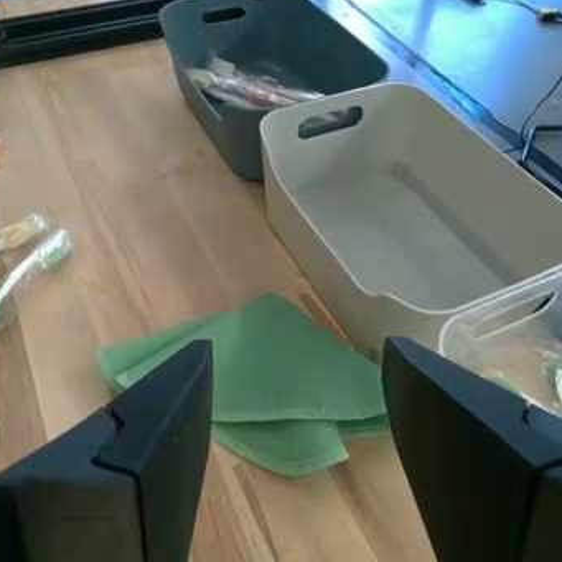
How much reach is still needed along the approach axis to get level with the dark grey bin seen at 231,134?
32.0 centimeters
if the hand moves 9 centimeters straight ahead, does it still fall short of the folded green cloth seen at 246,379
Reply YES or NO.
YES
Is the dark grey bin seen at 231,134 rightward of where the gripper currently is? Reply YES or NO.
NO
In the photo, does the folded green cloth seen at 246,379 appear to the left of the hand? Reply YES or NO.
YES
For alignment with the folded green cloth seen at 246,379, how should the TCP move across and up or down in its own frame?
left: 1.7 centimeters, down: 11.7 centimeters
